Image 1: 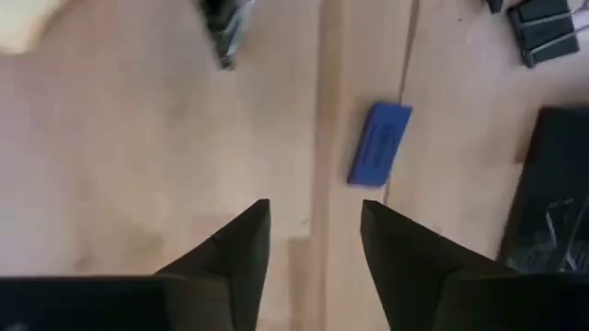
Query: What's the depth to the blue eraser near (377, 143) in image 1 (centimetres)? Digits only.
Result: 16
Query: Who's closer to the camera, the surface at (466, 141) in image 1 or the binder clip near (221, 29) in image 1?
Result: binder clip near (221, 29) in image 1
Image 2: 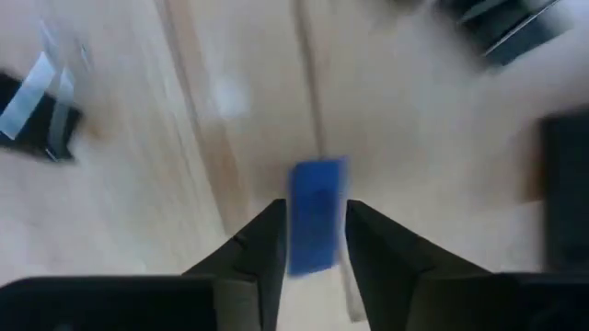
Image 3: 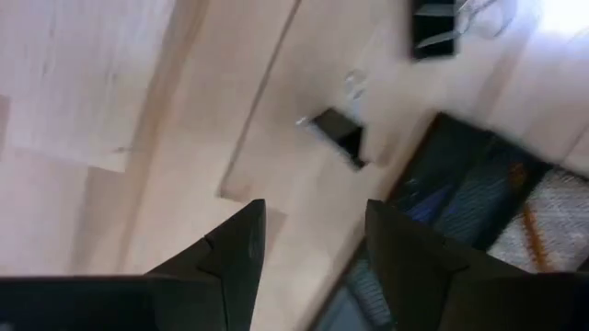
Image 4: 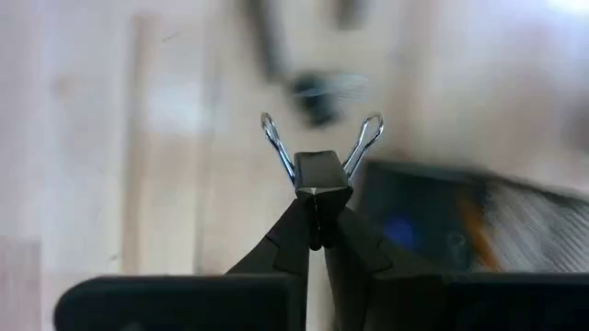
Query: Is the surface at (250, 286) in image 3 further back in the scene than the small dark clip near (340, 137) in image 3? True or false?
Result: false
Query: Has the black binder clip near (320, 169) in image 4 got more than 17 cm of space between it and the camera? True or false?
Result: false
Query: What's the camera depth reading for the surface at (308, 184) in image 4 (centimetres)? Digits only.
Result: 9
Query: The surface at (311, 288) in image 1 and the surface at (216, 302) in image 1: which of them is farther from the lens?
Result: surface at (311, 288) in image 1
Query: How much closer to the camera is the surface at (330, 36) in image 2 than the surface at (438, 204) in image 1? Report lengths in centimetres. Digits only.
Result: 8
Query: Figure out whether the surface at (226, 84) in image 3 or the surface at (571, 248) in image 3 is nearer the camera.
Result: surface at (226, 84) in image 3
